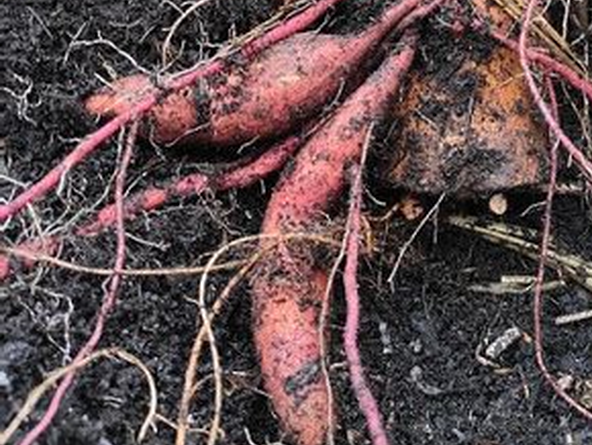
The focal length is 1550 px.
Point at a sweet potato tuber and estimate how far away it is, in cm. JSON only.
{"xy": [294, 256], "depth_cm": 75.1}
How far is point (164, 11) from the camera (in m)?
0.809
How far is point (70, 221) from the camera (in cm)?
72.8
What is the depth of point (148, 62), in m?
0.806
